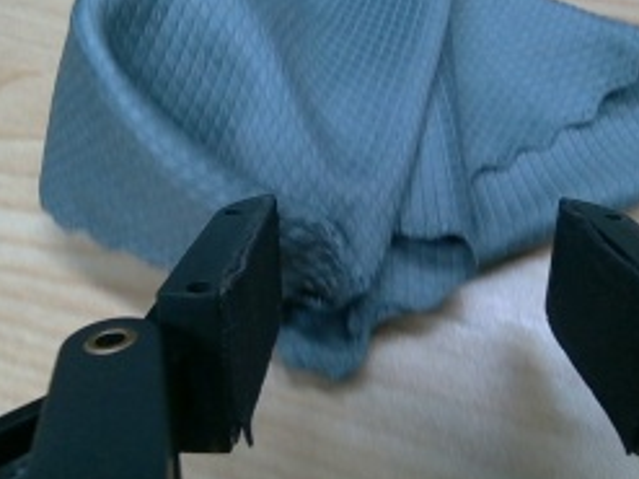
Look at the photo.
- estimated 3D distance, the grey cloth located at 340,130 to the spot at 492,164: 3.3 centimeters.
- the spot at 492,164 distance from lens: 11.7 centimeters.
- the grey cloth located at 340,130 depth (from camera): 11.3 centimeters.
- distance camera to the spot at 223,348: 6.9 centimeters.
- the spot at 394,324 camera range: 12.2 centimeters.
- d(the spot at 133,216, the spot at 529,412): 8.7 centimeters.
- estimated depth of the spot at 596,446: 10.4 centimeters.
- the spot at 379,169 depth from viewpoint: 10.4 centimeters.
